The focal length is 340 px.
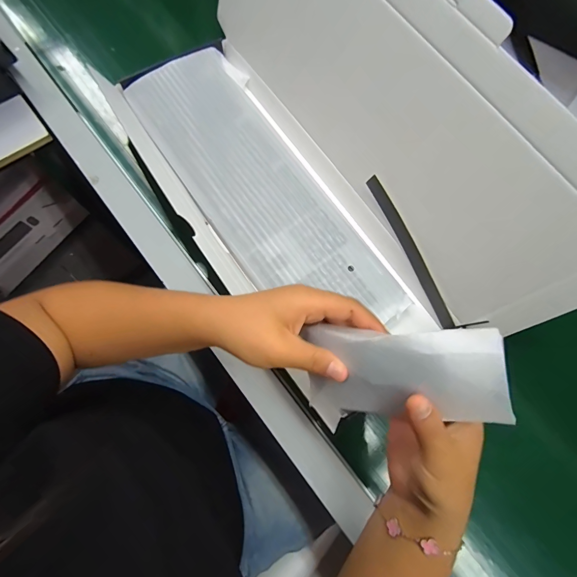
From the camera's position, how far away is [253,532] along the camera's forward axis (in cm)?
45.3

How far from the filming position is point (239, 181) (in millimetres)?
435

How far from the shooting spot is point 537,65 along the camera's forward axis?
1.702 ft

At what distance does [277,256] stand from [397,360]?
222 millimetres

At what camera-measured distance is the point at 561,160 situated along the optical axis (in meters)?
0.274

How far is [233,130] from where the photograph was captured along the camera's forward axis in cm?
44.6

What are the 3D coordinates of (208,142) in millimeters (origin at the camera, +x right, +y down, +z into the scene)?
(-107, -193, 447)

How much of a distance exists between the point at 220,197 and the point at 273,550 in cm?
48.7

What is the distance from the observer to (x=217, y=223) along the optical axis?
421 mm

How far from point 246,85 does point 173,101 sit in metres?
0.114

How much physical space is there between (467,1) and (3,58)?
51.3cm

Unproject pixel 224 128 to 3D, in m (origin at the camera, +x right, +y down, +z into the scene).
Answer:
(-0.084, -0.212, 0.446)

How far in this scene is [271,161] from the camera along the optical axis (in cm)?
43.9

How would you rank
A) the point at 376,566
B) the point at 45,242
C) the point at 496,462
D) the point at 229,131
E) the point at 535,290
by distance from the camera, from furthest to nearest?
the point at 45,242 > the point at 229,131 > the point at 496,462 > the point at 535,290 > the point at 376,566

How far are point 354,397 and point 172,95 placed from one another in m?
0.445

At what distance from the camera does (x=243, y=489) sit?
469mm

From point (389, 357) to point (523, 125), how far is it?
9.10 inches

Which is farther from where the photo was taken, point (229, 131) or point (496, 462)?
point (229, 131)

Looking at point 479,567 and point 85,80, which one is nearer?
point 479,567

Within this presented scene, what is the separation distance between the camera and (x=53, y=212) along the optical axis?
1.102 m

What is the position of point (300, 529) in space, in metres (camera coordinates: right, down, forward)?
(0.017, 0.340, 0.477)

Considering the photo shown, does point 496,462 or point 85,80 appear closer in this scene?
point 496,462

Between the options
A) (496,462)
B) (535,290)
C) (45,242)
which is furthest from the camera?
(45,242)
